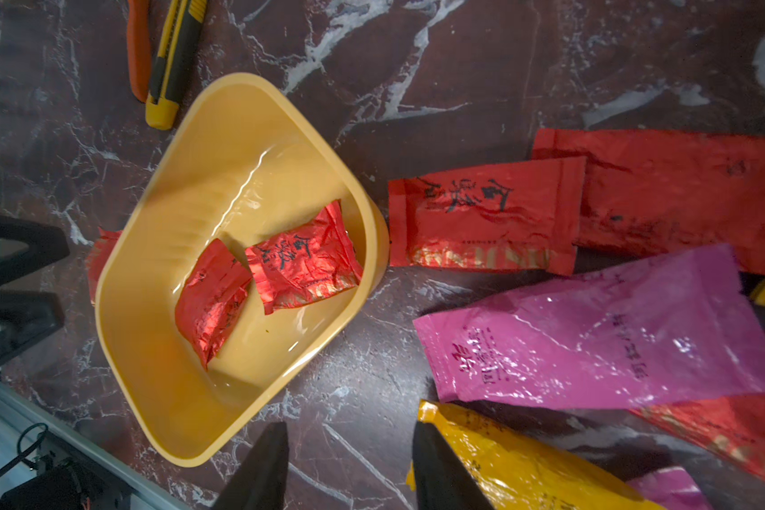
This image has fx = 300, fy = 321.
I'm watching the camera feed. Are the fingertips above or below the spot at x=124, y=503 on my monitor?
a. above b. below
a. above
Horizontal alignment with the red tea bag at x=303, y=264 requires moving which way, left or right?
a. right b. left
b. left
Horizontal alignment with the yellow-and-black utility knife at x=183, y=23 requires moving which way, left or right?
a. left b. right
a. left
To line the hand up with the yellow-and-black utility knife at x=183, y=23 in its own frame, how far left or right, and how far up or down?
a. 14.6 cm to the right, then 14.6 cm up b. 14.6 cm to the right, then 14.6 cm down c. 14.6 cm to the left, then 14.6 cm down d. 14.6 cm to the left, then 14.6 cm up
d. 14.6 cm to the left, then 14.6 cm up
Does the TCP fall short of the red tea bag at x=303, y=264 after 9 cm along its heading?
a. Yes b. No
a. Yes
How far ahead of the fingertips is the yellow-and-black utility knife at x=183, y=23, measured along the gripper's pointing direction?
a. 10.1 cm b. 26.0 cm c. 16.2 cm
b. 26.0 cm
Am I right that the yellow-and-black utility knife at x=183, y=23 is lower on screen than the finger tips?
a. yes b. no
b. no
